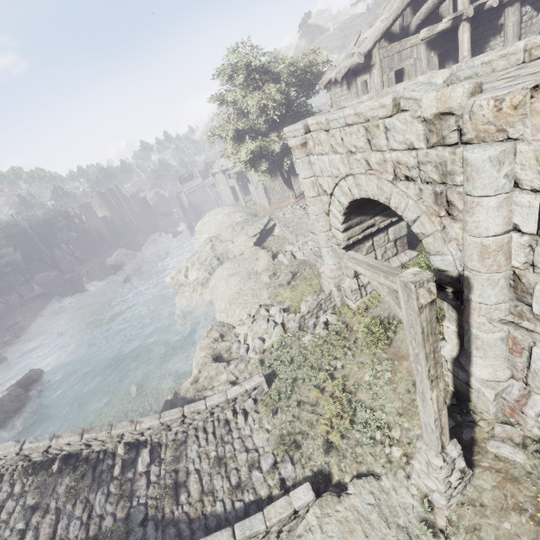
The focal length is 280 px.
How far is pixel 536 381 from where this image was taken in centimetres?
481

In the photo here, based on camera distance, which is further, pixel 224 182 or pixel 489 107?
pixel 224 182

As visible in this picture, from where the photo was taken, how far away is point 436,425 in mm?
4338

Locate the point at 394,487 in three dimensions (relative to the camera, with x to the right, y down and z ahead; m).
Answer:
(2.65, 4.61, 5.87)

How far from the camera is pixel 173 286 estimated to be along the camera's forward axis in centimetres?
2090

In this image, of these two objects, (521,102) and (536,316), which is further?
(536,316)

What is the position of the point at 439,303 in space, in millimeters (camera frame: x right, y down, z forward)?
(5062, 997, 8238)

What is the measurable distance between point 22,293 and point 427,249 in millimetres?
61220

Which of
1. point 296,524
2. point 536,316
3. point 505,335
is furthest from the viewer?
point 296,524

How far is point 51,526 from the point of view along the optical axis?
21.5 feet

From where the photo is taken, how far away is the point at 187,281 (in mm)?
20647

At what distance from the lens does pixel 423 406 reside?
4.35m

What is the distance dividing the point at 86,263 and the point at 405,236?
202ft

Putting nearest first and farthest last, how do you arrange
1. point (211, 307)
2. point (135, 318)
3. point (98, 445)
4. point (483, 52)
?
point (98, 445), point (483, 52), point (211, 307), point (135, 318)

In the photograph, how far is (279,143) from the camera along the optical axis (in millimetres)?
20402

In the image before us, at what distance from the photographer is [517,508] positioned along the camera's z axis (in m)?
4.54

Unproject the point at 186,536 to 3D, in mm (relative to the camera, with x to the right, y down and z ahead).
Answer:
(-1975, 6304, 6522)

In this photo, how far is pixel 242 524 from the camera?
6.04m

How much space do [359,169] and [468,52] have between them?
10894mm

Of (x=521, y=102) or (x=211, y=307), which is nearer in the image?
(x=521, y=102)

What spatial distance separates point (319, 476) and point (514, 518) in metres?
3.78

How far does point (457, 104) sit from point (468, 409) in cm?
587

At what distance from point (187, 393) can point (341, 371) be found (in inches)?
240
